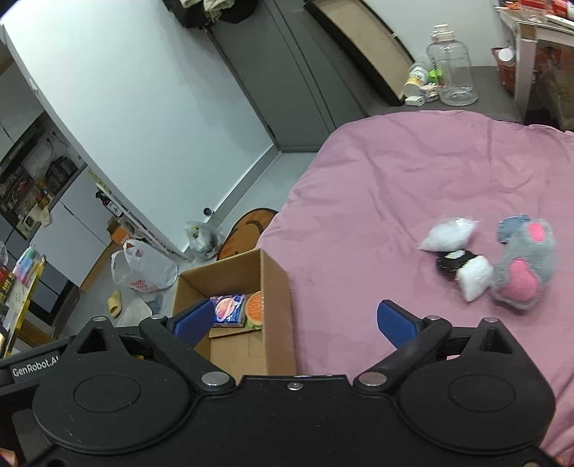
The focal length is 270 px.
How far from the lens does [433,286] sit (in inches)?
11.74

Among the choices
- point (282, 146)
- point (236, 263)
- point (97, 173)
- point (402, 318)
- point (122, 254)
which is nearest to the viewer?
point (402, 318)

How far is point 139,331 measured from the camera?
0.079m

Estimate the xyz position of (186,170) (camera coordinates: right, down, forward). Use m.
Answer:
(-0.548, -0.342, 1.253)

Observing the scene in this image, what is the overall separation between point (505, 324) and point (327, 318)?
228 millimetres

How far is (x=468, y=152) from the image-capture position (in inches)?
15.47

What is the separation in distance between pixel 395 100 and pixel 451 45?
0.816ft

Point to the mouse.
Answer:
(526,264)

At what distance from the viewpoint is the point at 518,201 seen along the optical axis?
0.293 metres

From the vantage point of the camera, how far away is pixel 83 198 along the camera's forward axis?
5.532 feet

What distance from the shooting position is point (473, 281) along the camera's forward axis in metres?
0.244

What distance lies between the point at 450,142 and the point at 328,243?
0.304 meters

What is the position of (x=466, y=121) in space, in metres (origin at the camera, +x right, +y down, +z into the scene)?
(0.350, -0.235, 0.427)

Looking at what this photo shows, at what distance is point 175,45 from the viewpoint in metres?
1.002

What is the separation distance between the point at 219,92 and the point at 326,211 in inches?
47.09

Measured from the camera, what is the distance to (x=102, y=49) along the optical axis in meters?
0.732

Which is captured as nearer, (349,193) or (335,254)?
(335,254)

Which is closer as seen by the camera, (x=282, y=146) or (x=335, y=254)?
(x=335, y=254)
